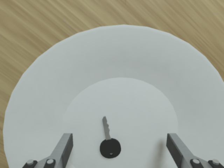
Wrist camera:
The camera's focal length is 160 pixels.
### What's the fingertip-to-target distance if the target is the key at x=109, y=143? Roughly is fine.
0.02 meters

